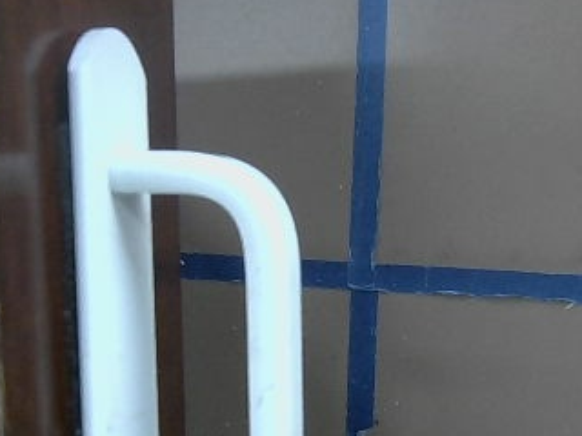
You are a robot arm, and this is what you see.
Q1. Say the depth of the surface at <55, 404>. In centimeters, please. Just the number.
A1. 12.6

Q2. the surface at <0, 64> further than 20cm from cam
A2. no

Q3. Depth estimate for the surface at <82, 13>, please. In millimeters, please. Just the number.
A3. 136

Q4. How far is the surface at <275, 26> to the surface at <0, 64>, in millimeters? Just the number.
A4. 192

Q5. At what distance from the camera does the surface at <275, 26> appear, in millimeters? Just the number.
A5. 299

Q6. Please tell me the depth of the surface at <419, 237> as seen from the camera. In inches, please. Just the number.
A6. 11.3

